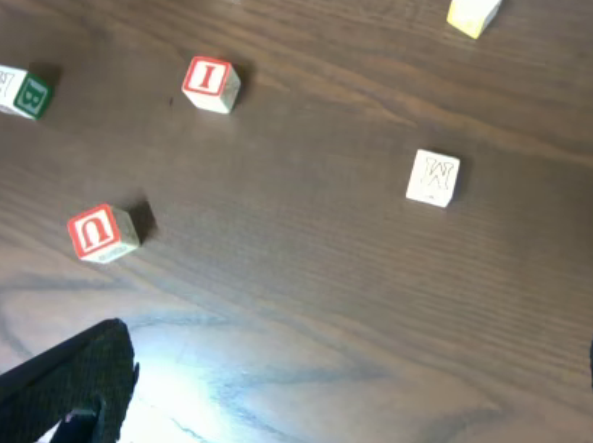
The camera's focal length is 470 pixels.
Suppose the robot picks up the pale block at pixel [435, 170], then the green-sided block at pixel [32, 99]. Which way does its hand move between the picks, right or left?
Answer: Left.
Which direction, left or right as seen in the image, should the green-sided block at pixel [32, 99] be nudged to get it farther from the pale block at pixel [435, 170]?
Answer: Left.
